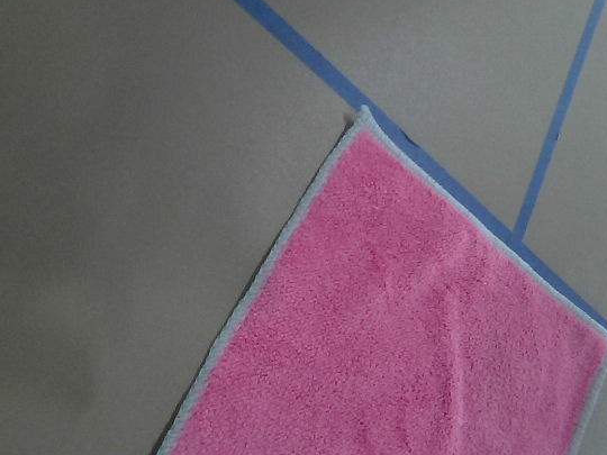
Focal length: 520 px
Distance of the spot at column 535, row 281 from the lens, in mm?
316 millimetres or so.
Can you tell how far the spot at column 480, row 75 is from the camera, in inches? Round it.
12 inches, roughly.
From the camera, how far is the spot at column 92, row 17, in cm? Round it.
20 centimetres.
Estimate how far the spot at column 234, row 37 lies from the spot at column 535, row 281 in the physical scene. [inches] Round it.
It comes to 9 inches.
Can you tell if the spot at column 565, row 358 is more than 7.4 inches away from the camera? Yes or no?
yes
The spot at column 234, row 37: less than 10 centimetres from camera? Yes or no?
no
